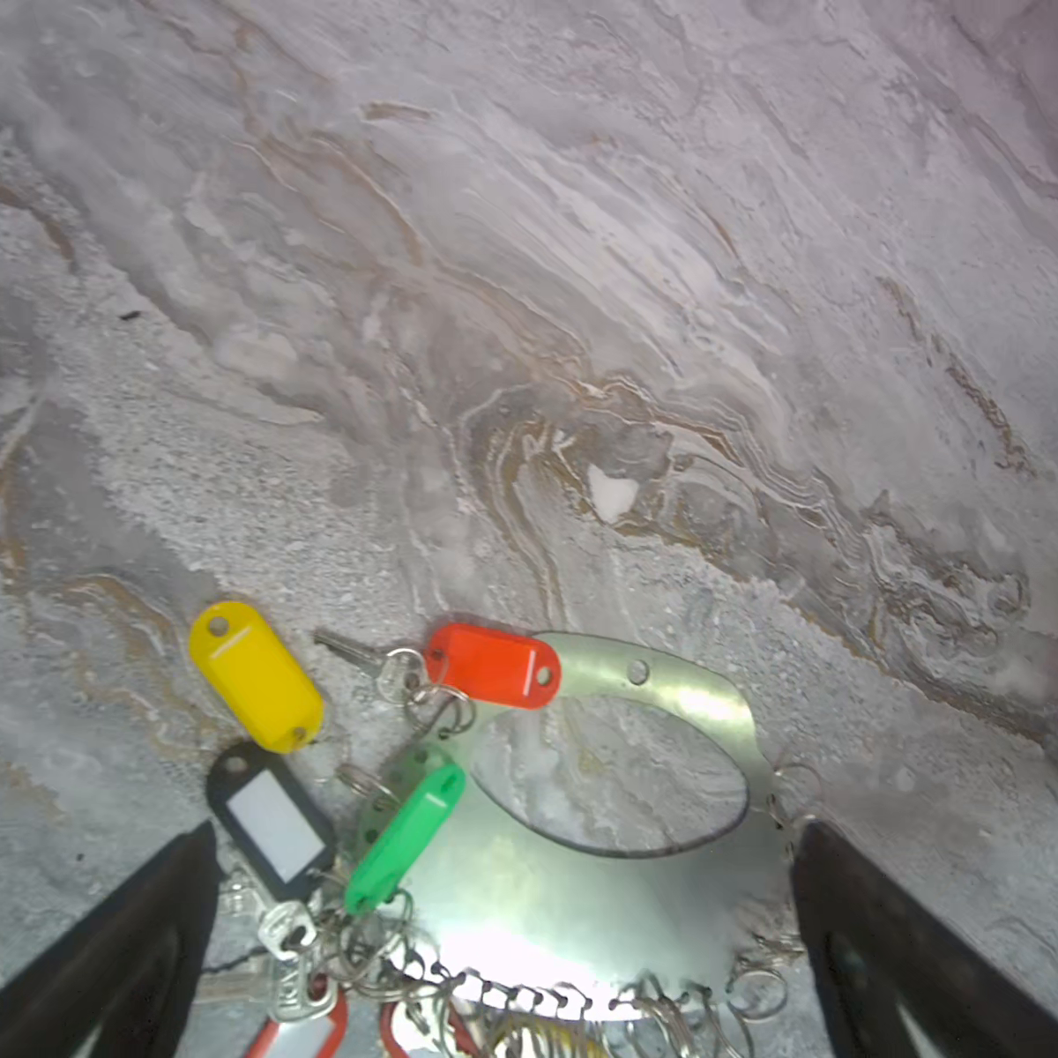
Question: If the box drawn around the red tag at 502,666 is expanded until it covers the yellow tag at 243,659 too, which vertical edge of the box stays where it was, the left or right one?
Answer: right

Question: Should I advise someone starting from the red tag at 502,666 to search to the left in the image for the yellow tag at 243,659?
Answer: yes

